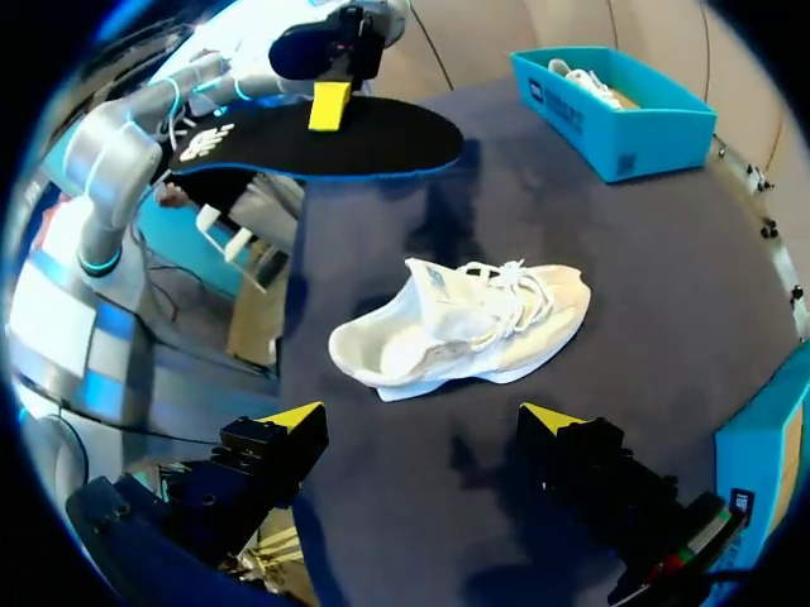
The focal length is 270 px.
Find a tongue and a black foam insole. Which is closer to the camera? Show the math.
Tongue: at (448, 296), depth ≈ 19.1 cm
Black foam insole: at (389, 138), depth ≈ 15.2 cm
Compare the depths: 15.2 < 19.1
Closer to the camera: black foam insole
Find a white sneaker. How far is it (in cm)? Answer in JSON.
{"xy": [490, 325], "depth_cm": 22.5}
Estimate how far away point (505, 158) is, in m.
0.420
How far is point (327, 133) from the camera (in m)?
0.145
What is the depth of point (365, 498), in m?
0.296
